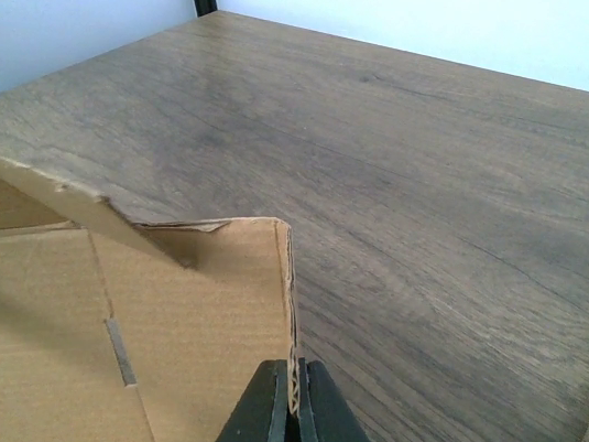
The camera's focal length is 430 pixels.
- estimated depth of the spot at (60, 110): 49.9 cm
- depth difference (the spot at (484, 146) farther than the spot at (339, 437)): 30.9 cm
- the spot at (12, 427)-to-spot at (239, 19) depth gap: 53.6 cm
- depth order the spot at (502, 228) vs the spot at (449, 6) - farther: the spot at (449, 6)
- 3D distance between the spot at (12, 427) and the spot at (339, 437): 16.3 cm
